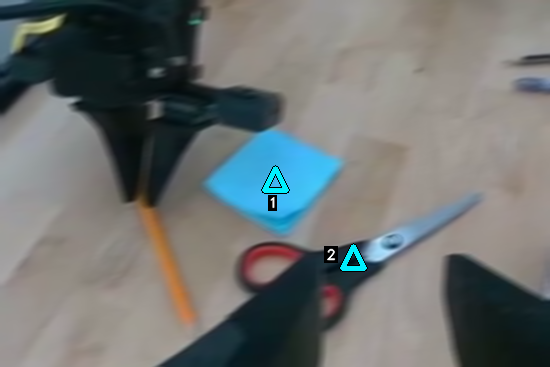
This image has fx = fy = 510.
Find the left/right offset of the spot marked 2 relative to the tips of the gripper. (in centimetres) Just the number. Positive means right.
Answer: -0.2
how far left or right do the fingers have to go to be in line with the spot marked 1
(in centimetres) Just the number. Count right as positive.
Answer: -6.0
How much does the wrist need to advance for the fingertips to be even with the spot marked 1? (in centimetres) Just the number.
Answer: 26.6
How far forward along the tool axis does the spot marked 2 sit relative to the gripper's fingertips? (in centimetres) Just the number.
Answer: 21.2
